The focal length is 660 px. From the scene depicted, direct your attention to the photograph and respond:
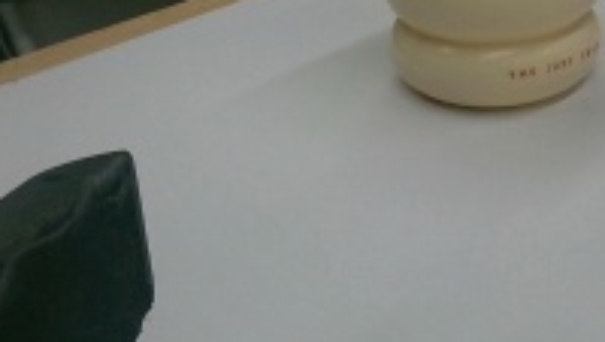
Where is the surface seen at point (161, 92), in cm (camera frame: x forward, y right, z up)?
(37.6, -7.5, 4.2)

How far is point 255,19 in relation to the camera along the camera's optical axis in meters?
0.454

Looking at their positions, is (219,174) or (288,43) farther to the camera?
(288,43)

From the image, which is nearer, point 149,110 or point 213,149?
point 213,149

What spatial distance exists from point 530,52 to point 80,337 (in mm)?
246

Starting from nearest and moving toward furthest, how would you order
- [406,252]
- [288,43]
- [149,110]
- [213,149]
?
[406,252] < [213,149] < [149,110] < [288,43]

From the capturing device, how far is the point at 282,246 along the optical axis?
0.243 meters

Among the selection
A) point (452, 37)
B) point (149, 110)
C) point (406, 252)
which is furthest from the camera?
point (149, 110)

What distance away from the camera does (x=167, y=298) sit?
23.2cm

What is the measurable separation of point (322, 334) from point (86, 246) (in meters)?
0.133

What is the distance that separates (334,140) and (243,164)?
0.042 m

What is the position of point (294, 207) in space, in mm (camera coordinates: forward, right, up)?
(262, -2, -15)

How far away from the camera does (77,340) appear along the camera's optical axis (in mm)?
78

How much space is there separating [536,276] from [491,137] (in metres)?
0.090

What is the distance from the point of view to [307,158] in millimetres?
291

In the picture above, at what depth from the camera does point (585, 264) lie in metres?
0.205

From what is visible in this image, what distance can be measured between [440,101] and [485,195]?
0.080m

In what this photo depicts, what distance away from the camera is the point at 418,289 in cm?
21.1

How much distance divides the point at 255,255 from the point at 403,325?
2.63 inches

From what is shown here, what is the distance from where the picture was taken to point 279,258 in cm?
23.8

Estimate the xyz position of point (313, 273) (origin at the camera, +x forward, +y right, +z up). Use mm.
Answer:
(228, 4, -36)

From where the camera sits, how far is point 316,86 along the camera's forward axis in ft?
1.157
